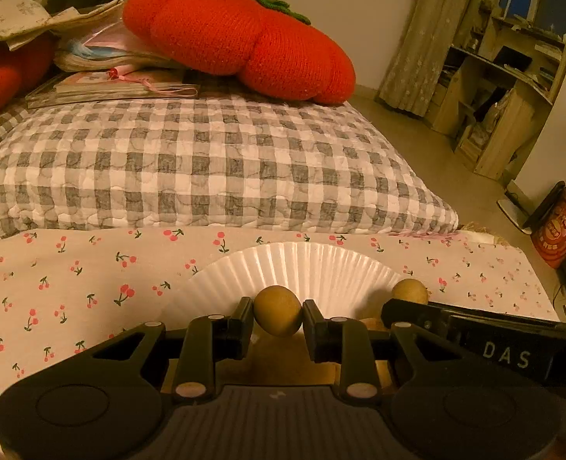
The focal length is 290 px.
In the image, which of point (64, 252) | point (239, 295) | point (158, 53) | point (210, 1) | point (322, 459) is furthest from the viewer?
point (158, 53)

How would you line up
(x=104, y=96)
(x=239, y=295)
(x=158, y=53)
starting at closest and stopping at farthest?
(x=239, y=295), (x=104, y=96), (x=158, y=53)

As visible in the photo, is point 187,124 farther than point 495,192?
No

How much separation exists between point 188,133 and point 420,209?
0.879 ft

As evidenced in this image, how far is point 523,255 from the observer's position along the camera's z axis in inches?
14.21

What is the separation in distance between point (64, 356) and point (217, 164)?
0.20 m

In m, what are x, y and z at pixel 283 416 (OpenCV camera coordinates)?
(0.000, 0.038, 0.051)

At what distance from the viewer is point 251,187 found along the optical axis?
259 millimetres

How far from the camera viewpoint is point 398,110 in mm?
2075

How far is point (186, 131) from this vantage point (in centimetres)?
25.7

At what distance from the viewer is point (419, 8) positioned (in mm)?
1443

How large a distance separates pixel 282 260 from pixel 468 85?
2.32 metres

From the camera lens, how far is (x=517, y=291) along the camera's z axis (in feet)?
0.97

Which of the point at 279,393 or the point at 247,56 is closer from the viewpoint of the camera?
the point at 279,393

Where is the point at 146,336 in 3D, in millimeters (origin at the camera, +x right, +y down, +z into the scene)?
(-44, 34, 81)

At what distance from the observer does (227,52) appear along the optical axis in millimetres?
272

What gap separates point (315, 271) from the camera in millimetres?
206

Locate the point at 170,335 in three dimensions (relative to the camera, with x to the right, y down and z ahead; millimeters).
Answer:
(-39, 37, 91)

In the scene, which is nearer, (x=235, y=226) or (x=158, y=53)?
(x=235, y=226)

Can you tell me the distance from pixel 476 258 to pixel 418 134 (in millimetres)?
1754

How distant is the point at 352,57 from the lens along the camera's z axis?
6.225ft

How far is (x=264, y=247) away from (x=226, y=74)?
0.23 meters

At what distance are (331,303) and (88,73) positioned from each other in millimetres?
460
